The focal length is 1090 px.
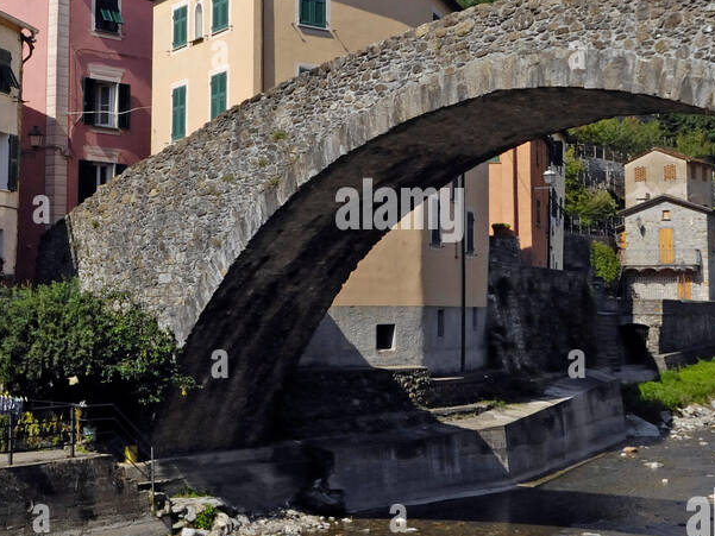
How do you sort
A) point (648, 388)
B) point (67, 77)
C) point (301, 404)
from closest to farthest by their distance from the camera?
point (301, 404)
point (67, 77)
point (648, 388)

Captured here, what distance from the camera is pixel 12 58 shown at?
22343mm

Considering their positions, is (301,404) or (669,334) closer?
(301,404)

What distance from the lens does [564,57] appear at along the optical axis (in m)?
12.8

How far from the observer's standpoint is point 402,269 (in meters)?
23.2

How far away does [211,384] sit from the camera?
730 inches

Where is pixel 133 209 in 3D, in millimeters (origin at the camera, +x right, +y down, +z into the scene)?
(-3778, -988, 18660)

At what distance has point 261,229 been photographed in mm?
16631

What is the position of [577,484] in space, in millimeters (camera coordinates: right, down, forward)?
(4511, 4433, 22224)

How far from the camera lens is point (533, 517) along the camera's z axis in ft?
61.6

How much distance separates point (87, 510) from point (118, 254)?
4.95 metres

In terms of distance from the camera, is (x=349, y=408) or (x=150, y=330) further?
(x=349, y=408)

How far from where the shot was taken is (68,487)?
15.2 meters

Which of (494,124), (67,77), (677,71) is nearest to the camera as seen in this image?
(677,71)

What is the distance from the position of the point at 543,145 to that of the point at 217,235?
19406 millimetres

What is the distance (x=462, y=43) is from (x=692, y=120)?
54.9 meters

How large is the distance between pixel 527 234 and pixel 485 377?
9075 mm

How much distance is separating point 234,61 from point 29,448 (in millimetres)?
10057

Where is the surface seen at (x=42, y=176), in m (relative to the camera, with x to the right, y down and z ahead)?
(-7.24, -2.11, 25.45)

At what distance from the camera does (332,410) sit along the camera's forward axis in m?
21.6

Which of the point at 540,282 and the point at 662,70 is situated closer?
the point at 662,70

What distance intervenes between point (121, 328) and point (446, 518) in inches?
251

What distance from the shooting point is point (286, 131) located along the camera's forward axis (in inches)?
641
